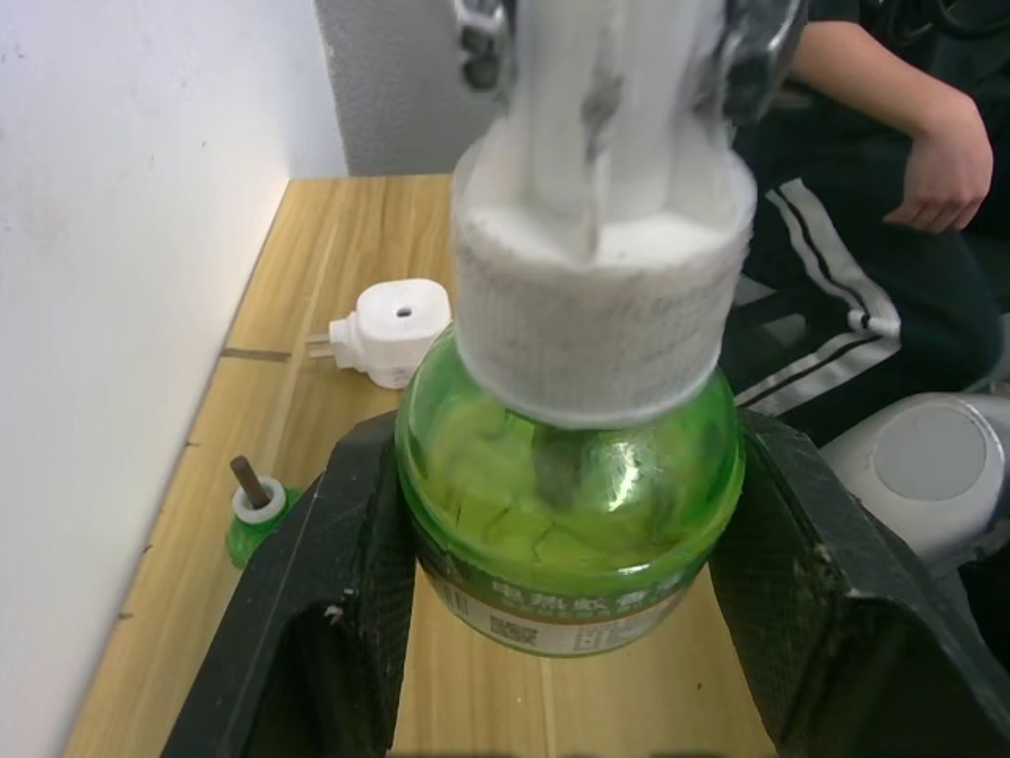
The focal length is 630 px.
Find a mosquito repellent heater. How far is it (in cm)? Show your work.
Pixel: (385, 327)
Edges: (357, 370), (421, 278)
Span in the image = sqrt((421 - 357)^2 + (370 - 278)^2) = 112 px
Physical span ≈ 6.7 cm
Depth = focal length * physical span / span in the image = 630 * 6.7 / 112 = 37.7 cm
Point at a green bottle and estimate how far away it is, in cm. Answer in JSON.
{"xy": [567, 521], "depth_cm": 6.3}
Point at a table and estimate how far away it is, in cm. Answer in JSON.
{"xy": [300, 427], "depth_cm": 36.0}
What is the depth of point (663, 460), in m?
0.06
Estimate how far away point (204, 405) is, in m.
0.38
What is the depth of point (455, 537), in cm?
6.7
